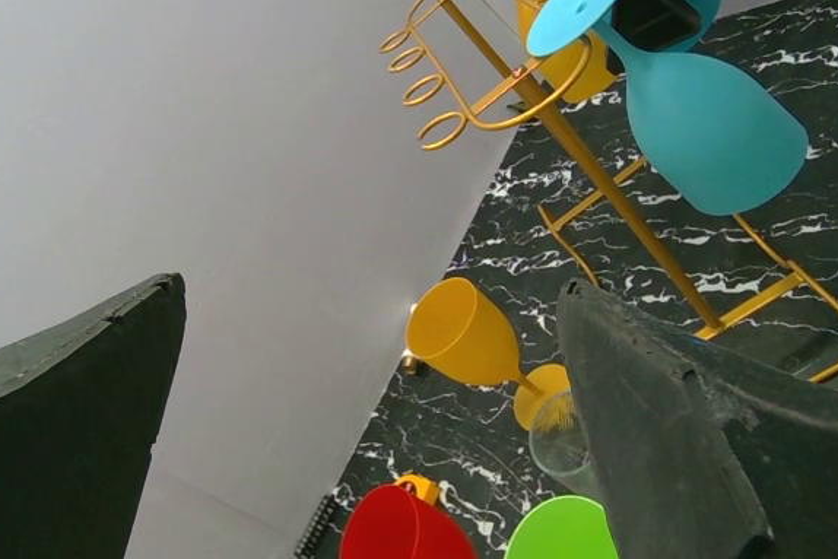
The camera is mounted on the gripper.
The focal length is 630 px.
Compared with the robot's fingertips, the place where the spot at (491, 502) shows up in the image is lower.
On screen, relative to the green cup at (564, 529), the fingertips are higher.
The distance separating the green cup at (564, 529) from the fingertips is 0.31 m.
